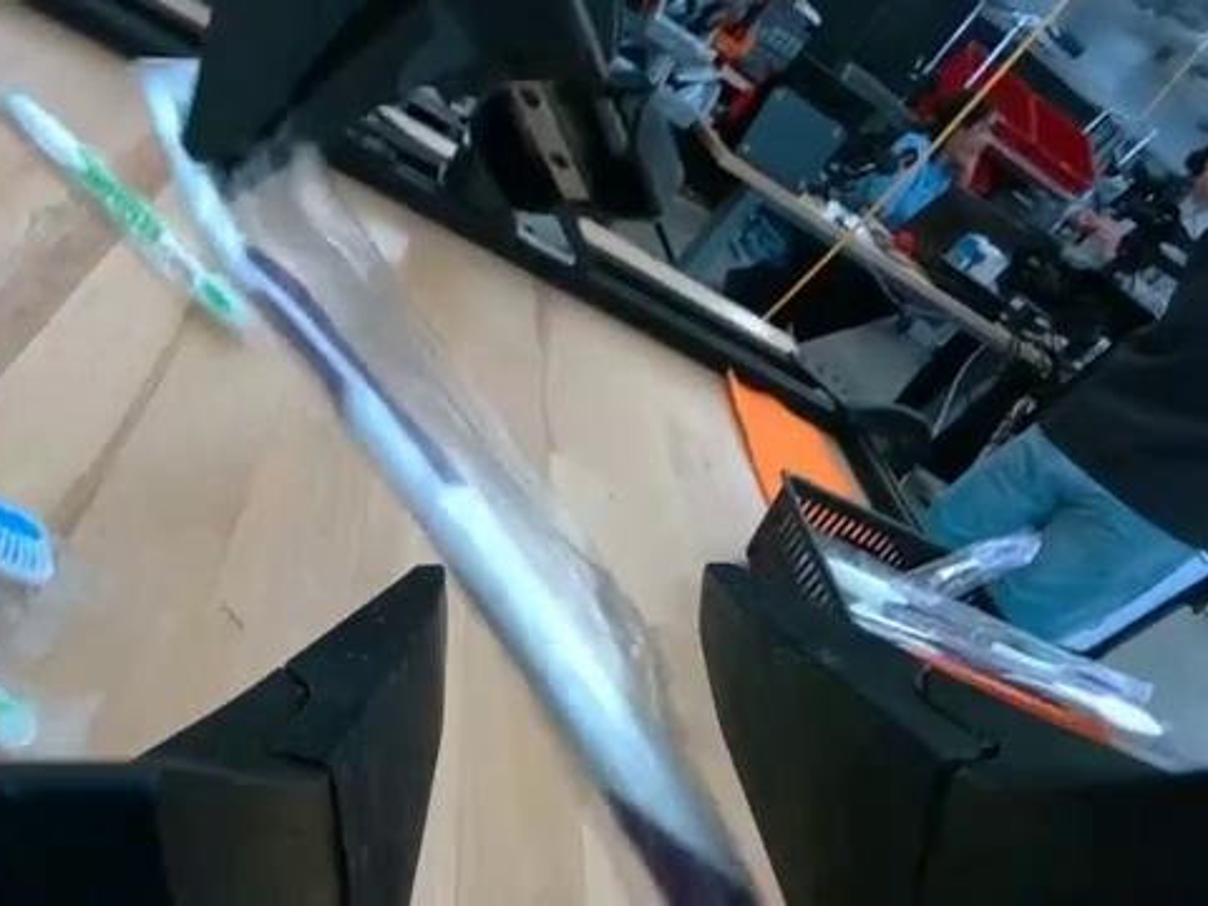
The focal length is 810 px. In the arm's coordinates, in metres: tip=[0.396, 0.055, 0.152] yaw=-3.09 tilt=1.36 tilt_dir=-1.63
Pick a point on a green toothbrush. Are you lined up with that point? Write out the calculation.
Green toothbrush: pixel (154, 240)
Going straight down, the gripper lands: below the picture
Gap right in the picture ≈ -0.125 m
Gap up in the picture ≈ 0.291 m
Picture right, in the arm's axes = (cos(yaw), sin(yaw)) = (cos(-3.09), sin(-3.09)) = (-0.999, -0.052)
Picture up, in the arm's axes = (-sin(yaw), cos(yaw)) = (0.052, -0.999)
Move = gap right × picture right + gap up × picture up = -0.125 × (-0.999, -0.052) + 0.291 × (0.052, -0.999) = (0.140, -0.284) m
New position = tip + move = (0.396, 0.055) + (0.140, -0.284) = (0.536, -0.229) m
Distance to move = √(0.140² + (-0.284)²) = 0.317 m
Lined up (within 0.02 m)? 0.317 ≥ 0.02, so no
